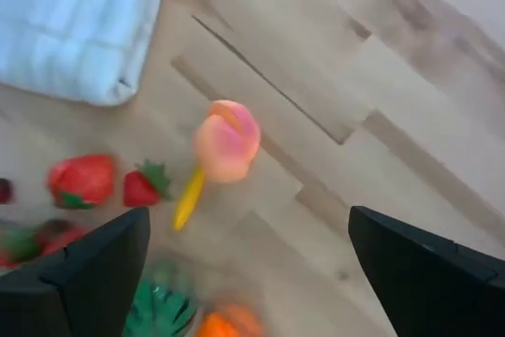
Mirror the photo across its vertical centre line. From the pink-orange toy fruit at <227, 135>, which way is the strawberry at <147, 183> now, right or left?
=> right
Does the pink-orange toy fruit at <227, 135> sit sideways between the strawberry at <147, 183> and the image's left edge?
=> no
